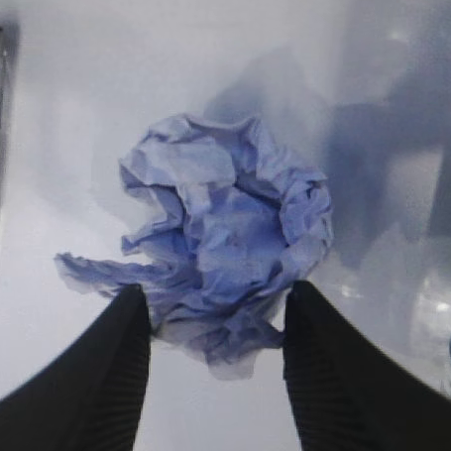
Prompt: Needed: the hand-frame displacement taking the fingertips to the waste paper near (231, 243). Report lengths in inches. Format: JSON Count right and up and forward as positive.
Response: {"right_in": 0.2, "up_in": 0.5, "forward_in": 0.1}

